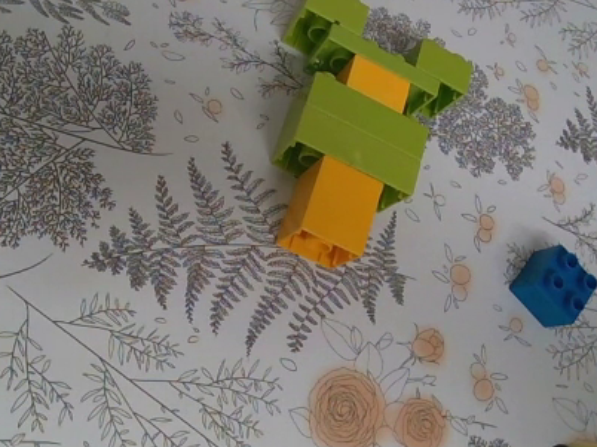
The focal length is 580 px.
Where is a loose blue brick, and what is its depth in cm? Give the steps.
Location: (554, 287)
Edge pixels: (527, 259), (580, 312)
Size in pixels = sqrt((580 - 527)^2 + (312 - 259)^2) = 75 px
Actual size: about 3.8 cm
Distance from the camera = focal length * actual size / size in pixels = 580 * 3.8 / 75 = 29.4 cm
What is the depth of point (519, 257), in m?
0.325
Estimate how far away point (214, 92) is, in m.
0.287
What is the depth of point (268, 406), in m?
0.263
